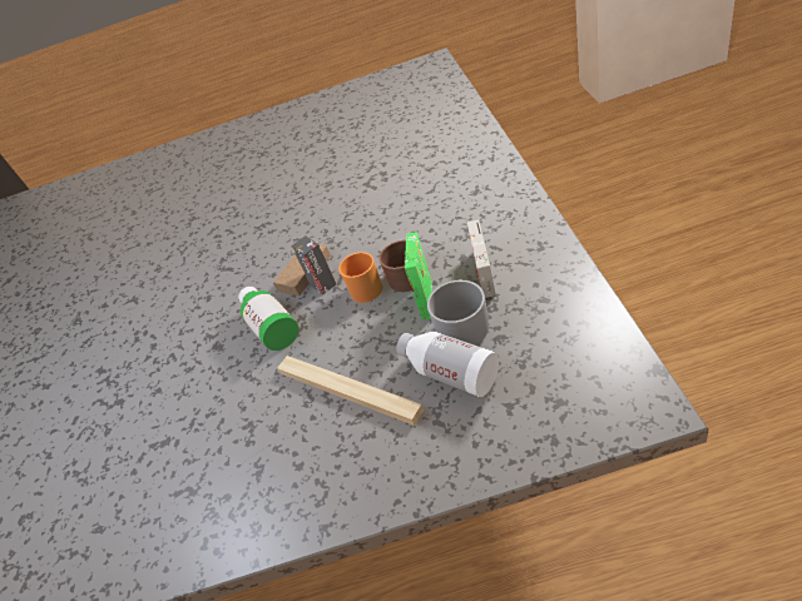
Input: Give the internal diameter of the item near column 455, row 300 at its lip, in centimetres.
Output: 6.9 cm
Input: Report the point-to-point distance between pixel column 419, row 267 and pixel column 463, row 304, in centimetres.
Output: 8.7 cm
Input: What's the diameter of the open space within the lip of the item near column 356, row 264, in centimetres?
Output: 4.8 cm
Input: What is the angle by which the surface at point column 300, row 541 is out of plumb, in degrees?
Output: 90°
